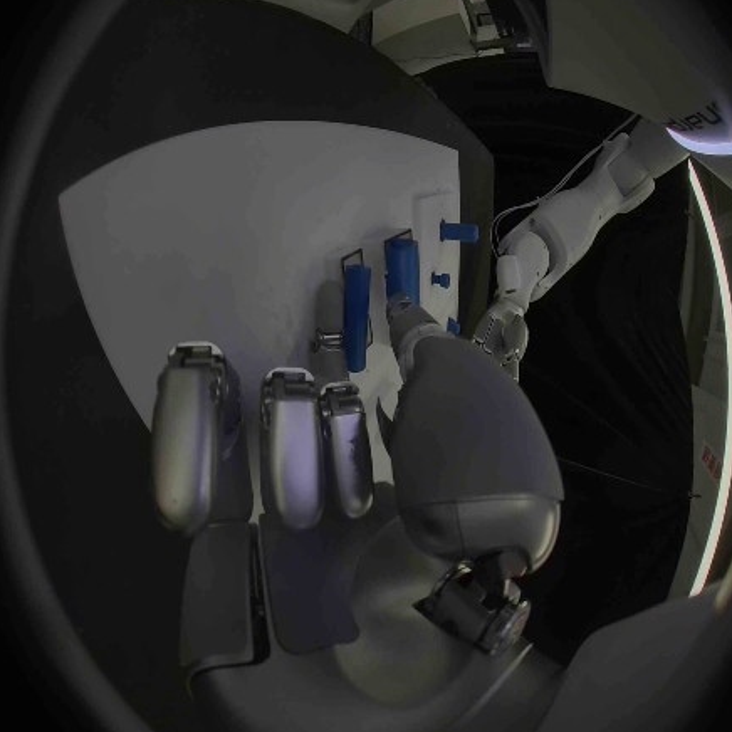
For the spot at pixel (378, 356) and the spot at pixel (375, 237), whose distance to the camera is larger? -> The spot at pixel (378, 356).
Which has more distance from the camera: the block located at (403, 266) or the spot at pixel (573, 363)? -> The spot at pixel (573, 363).
distance camera the spot at pixel (291, 244) -> 0.110 m.
Checking: how far is the spot at pixel (501, 178) from my camera right now? -> 0.793 m.
Estimate how far from the lens the spot at pixel (366, 183) is. -> 0.142 m.
